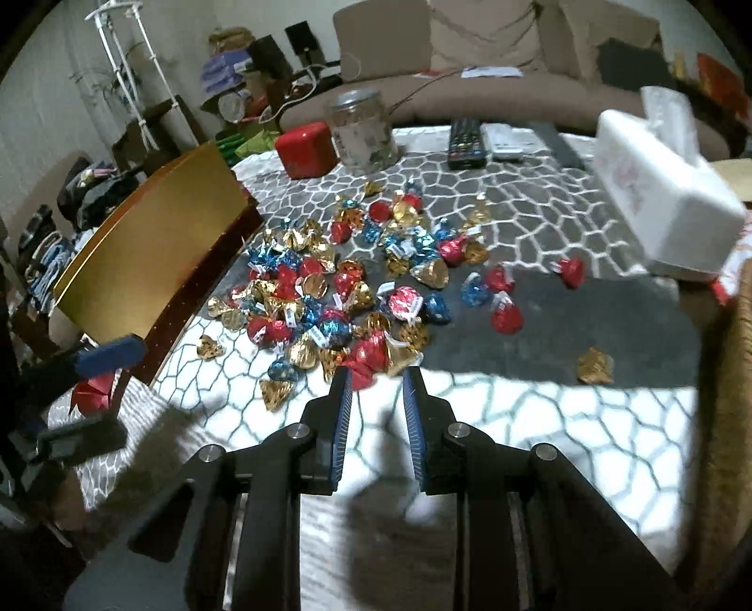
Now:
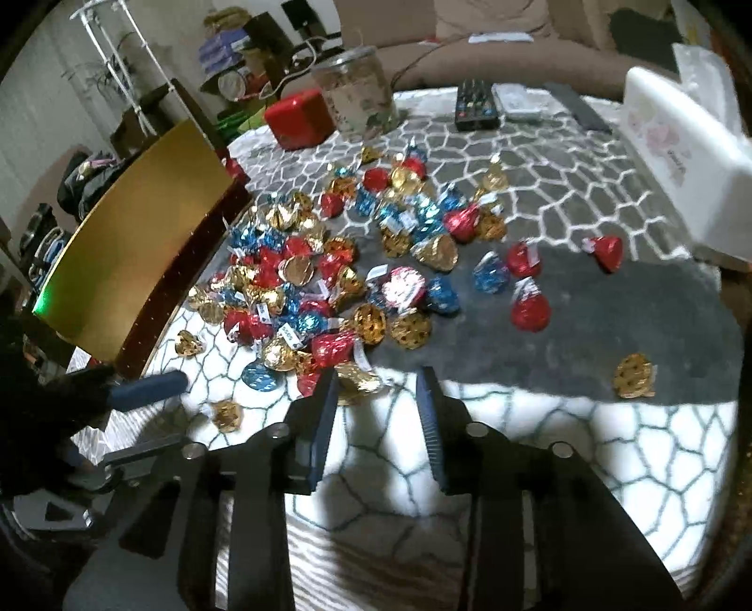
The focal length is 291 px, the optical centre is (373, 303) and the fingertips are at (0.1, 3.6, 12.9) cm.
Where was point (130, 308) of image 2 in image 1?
[147, 313]
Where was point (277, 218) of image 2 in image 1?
[291, 240]
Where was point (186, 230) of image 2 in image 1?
[204, 246]
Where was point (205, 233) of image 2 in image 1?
[221, 250]
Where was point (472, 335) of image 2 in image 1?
[461, 338]
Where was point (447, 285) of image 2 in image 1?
[441, 299]
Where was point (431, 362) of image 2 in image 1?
[429, 358]
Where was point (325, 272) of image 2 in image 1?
[340, 288]
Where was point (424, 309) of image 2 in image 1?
[424, 318]
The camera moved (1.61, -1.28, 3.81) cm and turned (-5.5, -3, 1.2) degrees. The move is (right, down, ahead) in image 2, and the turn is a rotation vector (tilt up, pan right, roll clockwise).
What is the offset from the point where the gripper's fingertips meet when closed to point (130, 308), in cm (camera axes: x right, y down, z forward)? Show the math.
Same point in image 1: (147, 313)
Lens distortion: too large to triangulate
Depth: about 19.8 cm
Right of the camera: about -22.4 cm
Down from the camera: about 0.4 cm
Offset = (right, down, depth) - fingertips = (-22.4, 0.4, 19.8) - (0.1, 3.6, 12.9) = (-22.5, -3.2, 6.9) cm
Between the fingers? no
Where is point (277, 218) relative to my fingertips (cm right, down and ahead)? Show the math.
Same point in image 1: (291, 240)
Lens distortion: too large to triangulate
Depth: about 24.3 cm
Right of the camera: about -8.7 cm
Down from the camera: about -7.6 cm
Offset = (right, down, depth) - fingertips = (-8.7, -7.6, 24.3) - (0.1, 3.6, 12.9) = (-8.8, -11.2, 11.4) cm
Between the fingers? no
